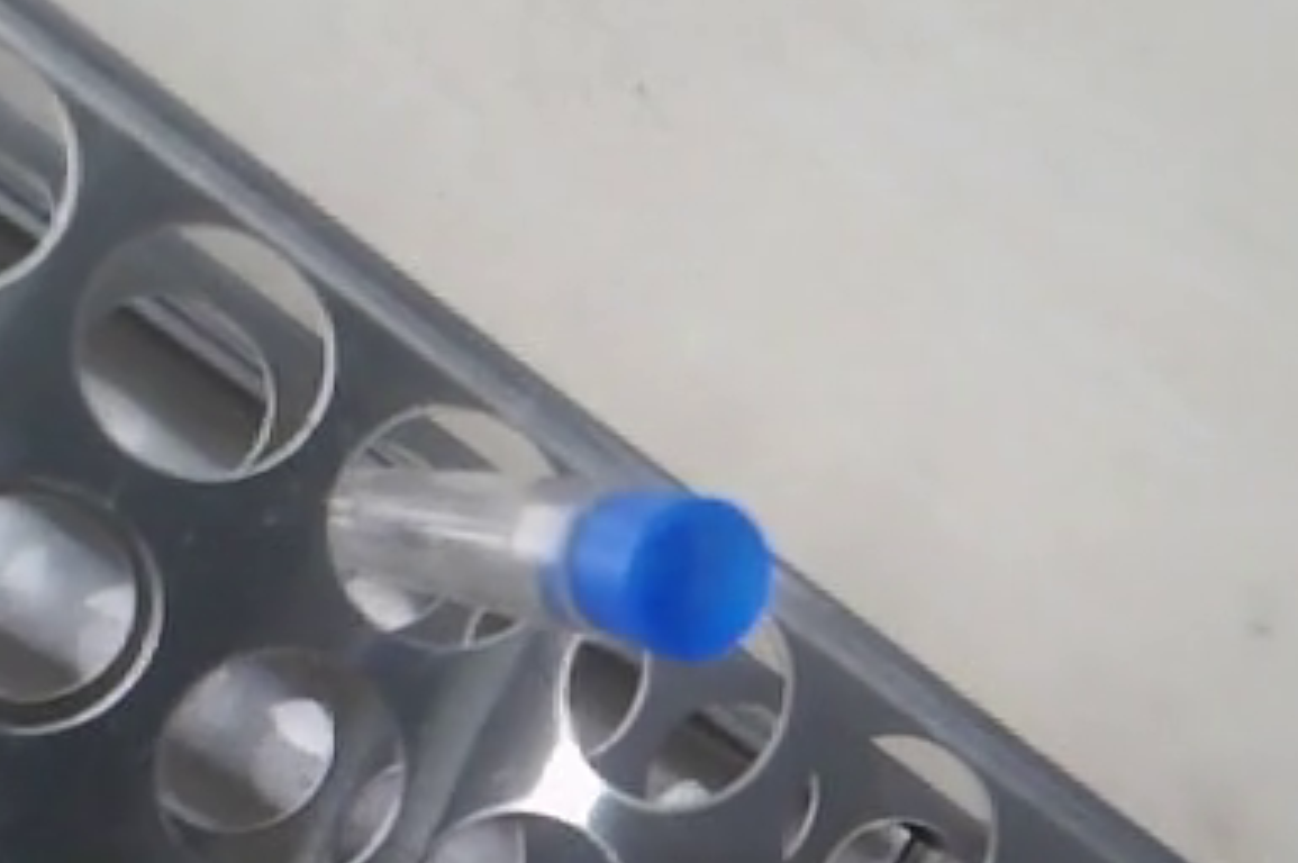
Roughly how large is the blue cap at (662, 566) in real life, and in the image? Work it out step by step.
Real size ≈ 1.5 cm
Opposite edges: (572, 530), (766, 607)
Apparent size = sqrt((766 - 572)^2 + (607 - 530)^2) = 209 px
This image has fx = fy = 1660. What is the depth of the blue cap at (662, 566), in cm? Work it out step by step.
Distance from the camera = focal length * real size / apparent size = 1660 * 1.5 / 209 = 11.9 cm
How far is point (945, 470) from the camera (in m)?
0.250
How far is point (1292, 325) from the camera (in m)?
0.263
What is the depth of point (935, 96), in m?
0.246
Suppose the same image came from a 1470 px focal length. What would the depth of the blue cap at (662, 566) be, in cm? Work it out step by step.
Distance from the camera = focal length * real size / apparent size = 1470 * 1.5 / 209 = 10.6 cm
